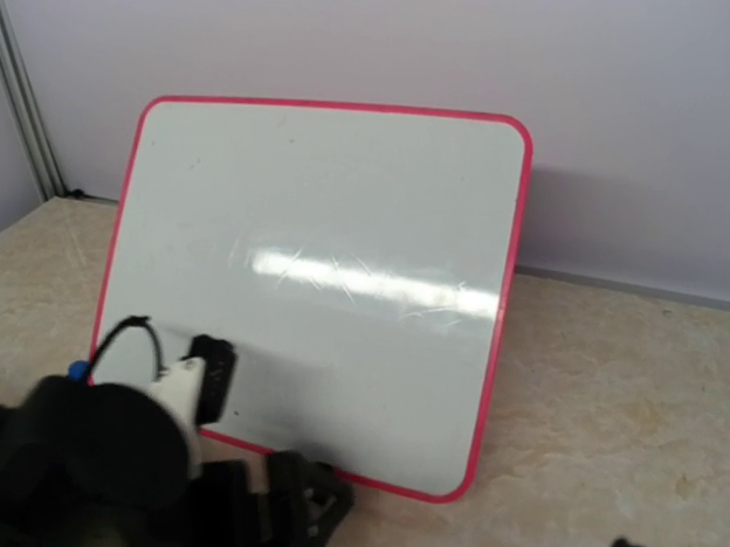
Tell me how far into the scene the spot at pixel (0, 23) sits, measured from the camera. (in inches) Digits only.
31.0

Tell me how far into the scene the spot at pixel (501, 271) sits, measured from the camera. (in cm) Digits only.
40.5

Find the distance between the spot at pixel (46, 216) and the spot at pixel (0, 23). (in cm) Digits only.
30.9

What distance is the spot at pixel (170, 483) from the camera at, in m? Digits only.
0.223

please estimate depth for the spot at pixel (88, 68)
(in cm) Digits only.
78.2

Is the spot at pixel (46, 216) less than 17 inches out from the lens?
No

